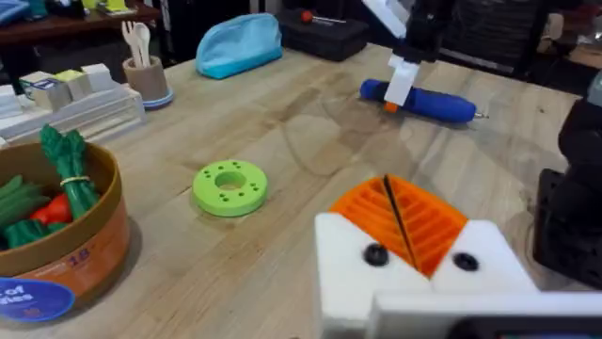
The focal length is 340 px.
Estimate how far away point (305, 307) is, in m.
0.311
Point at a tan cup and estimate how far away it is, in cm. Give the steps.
Location: (147, 81)
Opposite edges: (129, 83), (164, 72)
Size in pixels = √((164 − 129)² + (83 − 72)²) = 37 px
Physical size ≈ 5.7 cm
Depth = focal length × physical size / size in pixels = 340 × 5.7 / 37 = 52.4 cm
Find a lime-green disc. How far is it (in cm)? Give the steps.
Location: (230, 180)
Opposite edges: (193, 188), (266, 188)
Size in pixels = 266 − 193 = 73 px
Physical size ≈ 8.5 cm
Depth = focal length × physical size / size in pixels = 340 × 8.5 / 73 = 39.6 cm
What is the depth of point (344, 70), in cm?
77.7
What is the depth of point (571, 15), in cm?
154.9
